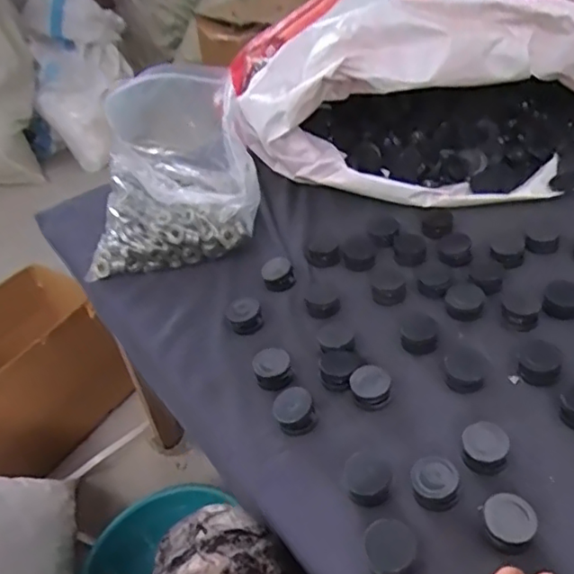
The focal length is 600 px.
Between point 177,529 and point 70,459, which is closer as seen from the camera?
point 177,529

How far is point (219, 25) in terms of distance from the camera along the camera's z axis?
2.241 metres

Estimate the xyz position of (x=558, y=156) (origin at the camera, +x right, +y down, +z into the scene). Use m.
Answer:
(0.327, -0.157, 0.729)

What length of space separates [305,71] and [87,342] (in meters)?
0.609

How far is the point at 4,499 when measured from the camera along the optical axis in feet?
2.560

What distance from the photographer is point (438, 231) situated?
0.669 m

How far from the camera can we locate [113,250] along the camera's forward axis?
0.664m

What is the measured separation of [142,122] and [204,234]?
0.751 feet

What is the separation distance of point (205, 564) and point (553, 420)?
28.5 centimetres

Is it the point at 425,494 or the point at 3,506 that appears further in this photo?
the point at 3,506

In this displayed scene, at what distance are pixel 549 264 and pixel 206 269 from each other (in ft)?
1.178

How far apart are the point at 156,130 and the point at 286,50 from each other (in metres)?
0.224

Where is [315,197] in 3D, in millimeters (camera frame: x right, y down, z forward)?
(37, -117, 787)

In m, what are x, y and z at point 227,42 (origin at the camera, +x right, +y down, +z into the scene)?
(-0.221, -0.903, 2.233)

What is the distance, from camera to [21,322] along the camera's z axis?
1.185 metres

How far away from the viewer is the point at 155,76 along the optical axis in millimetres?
720

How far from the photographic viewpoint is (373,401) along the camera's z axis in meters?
0.485

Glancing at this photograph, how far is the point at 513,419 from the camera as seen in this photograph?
1.557ft

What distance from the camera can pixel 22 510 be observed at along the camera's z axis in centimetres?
78.7

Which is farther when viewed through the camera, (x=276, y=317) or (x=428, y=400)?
(x=276, y=317)

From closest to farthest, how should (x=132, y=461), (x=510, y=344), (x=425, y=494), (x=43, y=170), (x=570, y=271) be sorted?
1. (x=425, y=494)
2. (x=510, y=344)
3. (x=570, y=271)
4. (x=132, y=461)
5. (x=43, y=170)

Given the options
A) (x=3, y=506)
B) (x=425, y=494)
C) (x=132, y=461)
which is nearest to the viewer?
(x=425, y=494)

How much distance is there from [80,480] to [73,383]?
0.543 ft
